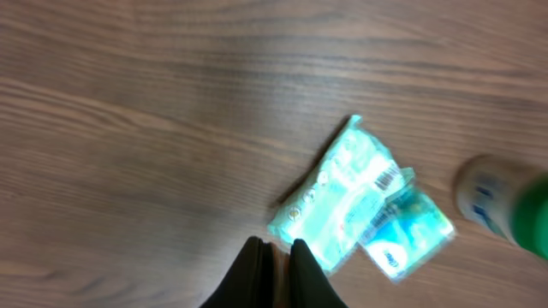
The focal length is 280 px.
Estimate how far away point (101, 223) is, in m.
0.250
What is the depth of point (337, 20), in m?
0.235
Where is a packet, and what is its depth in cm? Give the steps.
Pixel: (326, 214)
Endpoints: (311, 171), (372, 219)
Size in pixels = sqrt((372 - 311)^2 + (219 - 171)^2) = 78 px
Real size ≈ 6.9 cm
Depth = focal length * real size / size in pixels = 280 * 6.9 / 78 = 24.8 cm
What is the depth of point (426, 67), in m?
0.248
